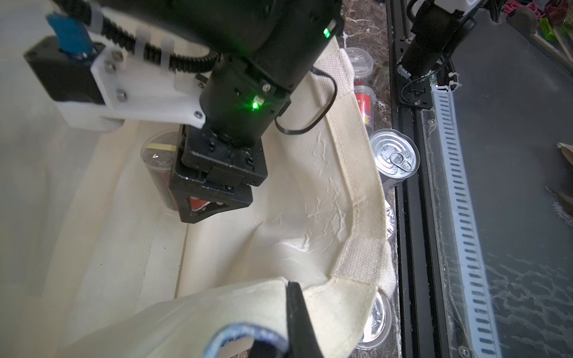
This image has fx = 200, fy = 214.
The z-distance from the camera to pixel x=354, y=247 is 15 cm.
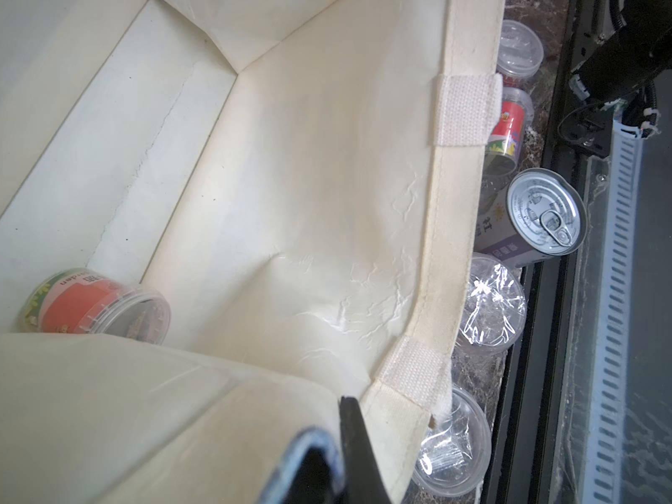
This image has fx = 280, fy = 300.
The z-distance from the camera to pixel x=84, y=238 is 25 cm.
